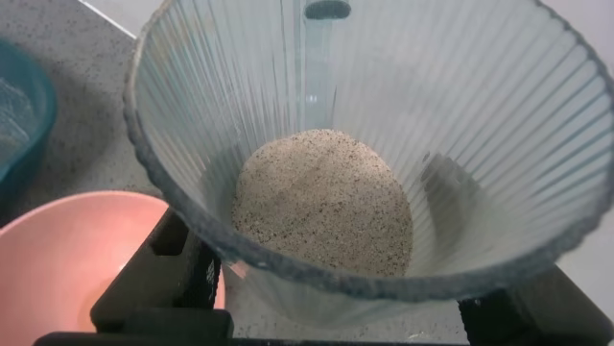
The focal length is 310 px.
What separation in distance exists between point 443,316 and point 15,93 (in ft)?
1.514

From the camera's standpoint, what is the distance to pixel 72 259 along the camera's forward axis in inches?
9.06

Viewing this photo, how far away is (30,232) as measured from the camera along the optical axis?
19.5 centimetres

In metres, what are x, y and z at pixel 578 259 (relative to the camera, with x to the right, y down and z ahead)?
(0.272, 0.083, 0.307)

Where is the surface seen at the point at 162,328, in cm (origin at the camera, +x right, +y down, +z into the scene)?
(-2.8, 3.0, 6.1)

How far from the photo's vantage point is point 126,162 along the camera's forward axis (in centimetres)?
30.2

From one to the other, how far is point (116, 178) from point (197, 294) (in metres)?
0.264

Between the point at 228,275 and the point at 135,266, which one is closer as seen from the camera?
the point at 135,266

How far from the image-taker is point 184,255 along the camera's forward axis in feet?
0.258

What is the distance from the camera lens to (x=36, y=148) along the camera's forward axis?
0.210m

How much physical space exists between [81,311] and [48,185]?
11.6cm

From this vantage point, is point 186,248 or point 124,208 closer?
point 186,248

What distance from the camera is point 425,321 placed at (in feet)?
1.097

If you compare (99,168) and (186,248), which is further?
(99,168)

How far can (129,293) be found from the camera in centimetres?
6.8

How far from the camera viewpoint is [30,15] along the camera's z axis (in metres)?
0.332

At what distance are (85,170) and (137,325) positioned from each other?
285 millimetres

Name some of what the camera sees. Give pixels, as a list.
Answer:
- cup (460, 144)
